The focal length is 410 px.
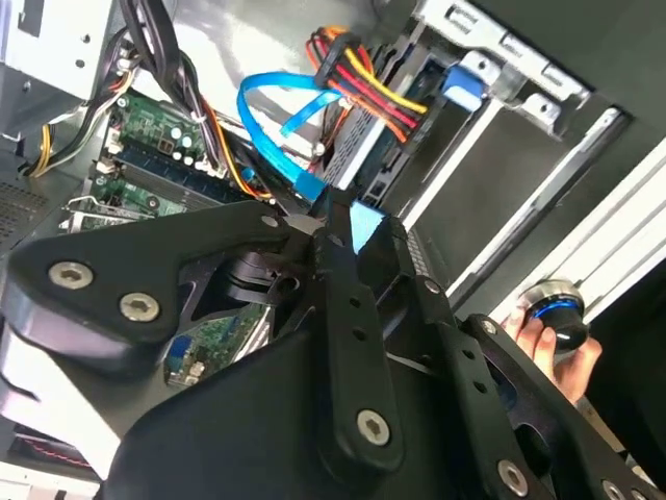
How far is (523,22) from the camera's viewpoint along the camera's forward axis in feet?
0.489

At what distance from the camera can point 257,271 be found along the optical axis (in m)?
0.106

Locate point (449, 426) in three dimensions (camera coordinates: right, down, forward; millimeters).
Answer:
(22, 33, 76)

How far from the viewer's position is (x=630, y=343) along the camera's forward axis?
679 millimetres

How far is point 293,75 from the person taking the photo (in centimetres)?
20.8

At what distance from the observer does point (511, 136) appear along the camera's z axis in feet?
0.868

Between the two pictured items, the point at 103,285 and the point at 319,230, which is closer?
the point at 103,285

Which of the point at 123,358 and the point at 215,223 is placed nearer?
the point at 123,358

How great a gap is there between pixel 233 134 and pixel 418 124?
0.150m

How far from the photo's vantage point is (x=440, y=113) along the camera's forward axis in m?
0.187

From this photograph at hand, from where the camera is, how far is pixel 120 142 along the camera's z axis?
1.050ft

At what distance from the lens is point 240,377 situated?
0.069 m

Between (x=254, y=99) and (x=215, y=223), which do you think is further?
(x=254, y=99)

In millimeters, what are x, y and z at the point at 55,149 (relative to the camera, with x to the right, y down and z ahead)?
(-221, -79, 329)

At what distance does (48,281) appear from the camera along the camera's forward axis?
6.3 centimetres

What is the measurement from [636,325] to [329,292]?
2.606 feet

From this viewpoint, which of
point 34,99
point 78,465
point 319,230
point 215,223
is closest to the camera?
point 215,223

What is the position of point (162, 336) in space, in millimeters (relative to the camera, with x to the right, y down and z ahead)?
(-26, 14, 65)

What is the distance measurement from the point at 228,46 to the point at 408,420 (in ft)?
1.017

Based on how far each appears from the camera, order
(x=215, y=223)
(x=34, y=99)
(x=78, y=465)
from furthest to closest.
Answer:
(x=78, y=465) > (x=34, y=99) > (x=215, y=223)

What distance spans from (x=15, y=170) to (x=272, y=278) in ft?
1.078

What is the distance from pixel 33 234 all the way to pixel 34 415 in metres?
0.278

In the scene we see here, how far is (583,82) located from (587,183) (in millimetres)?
46
